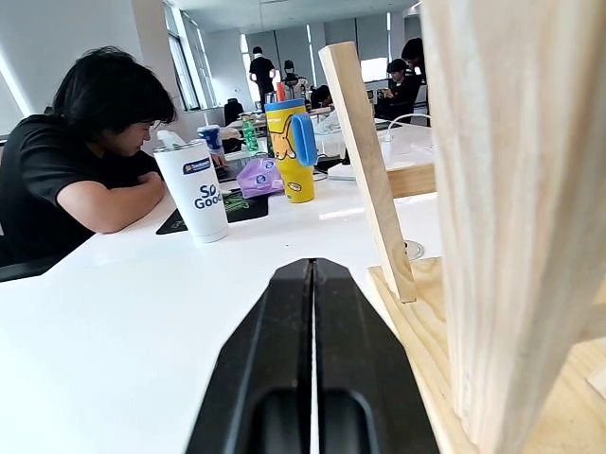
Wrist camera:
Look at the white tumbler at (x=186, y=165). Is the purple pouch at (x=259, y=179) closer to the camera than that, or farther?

Farther.

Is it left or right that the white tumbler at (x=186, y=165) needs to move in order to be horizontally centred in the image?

Right.

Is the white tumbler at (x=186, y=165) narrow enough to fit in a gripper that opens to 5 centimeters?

No.

